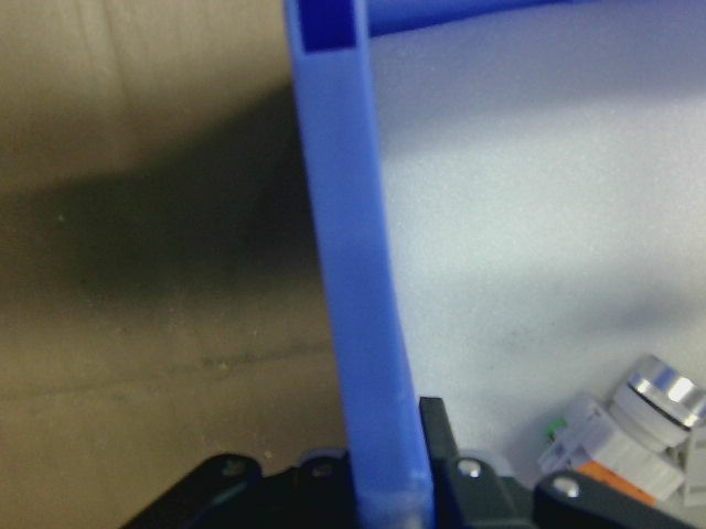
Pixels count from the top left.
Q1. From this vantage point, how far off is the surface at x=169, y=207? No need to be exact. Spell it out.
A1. eight inches

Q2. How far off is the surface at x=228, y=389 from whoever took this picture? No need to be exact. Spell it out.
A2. nine inches

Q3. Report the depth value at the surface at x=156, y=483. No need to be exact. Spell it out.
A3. nine inches

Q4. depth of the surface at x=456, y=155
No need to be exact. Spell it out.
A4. eight inches

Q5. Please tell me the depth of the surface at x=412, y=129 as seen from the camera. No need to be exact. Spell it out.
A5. eight inches

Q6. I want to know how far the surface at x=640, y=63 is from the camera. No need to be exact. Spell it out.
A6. eight inches

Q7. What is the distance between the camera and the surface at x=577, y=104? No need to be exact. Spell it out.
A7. eight inches

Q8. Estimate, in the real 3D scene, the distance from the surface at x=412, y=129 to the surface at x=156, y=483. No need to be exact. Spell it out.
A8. eight inches

